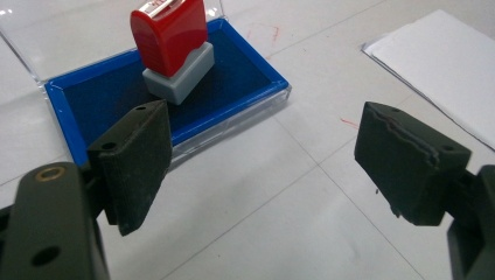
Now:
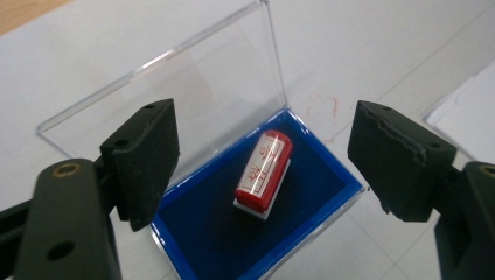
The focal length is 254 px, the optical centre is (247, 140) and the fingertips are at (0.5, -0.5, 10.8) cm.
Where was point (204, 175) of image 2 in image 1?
[122, 64]
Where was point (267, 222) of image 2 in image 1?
[181, 106]
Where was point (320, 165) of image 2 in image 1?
[248, 65]
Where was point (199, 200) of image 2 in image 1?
[111, 83]
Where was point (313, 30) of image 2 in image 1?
out of view
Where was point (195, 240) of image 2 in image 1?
[96, 116]
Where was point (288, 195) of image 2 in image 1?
[210, 86]
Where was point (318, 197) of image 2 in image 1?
[240, 90]
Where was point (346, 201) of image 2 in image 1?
[269, 94]
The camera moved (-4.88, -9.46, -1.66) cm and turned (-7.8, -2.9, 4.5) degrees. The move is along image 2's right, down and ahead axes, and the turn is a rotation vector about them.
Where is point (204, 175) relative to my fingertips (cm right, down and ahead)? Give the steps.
In image 1: (122, 64)
Lens distortion: small
With the camera's turn undone = (122, 64) rotated by (7.8, 2.9, -4.5) degrees = (125, 37)
Disparity in y = 37 − 175 = -138 px
Pixels from centre = 37 − 140 = -103 px
Depth = (focal length × move down − pixels from centre × move ahead) / disparity = (254 × (-9.46) − (-103) × (-1.66)) / (-138) = (-2402.84 − 170.98) / (-138) = -2573.82 / (-138) = 18.7 cm
Right of the camera = (x − centre x) × depth / focal length = (204 − 247) × 18.7 / 254 = -3.2 cm
Down from the camera = (y − centre y) × depth / focal length = (175 − 140) × 18.7 / 254 = 2.6 cm
From the fingertips = (right, down, depth) − fingertips = (-3.2, 2.6, 18.7) − (0.5, -0.5, 10.8) = (-3.7, 3.1, 7.9) cm
Between the fingers? no
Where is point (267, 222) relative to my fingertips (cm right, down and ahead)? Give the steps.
In image 1: (181, 106)
Lens distortion: small
With the camera's turn undone = (181, 106) rotated by (7.8, 2.9, -4.5) degrees = (189, 76)
Disparity in y = 76 − 222 = -146 px
Pixels from centre = 76 − 140 = -64 px
Depth = (focal length × move down − pixels from centre × move ahead) / disparity = (254 × (-9.46) − (-64) × (-1.66)) / (-146) = (-2402.84 − 106.24) / (-146) = -2509.08 / (-146) = 17.2 cm
Right of the camera = (x − centre x) × depth / focal length = (267 − 247) × 17.2 / 254 = 1.4 cm
Down from the camera = (y − centre y) × depth / focal length = (222 − 140) × 17.2 / 254 = 5.6 cm
From the fingertips = (right, down, depth) − fingertips = (1.4, 5.6, 17.2) − (0.5, -0.5, 10.8) = (0.9, 6.1, 6.4) cm
Between the fingers? no
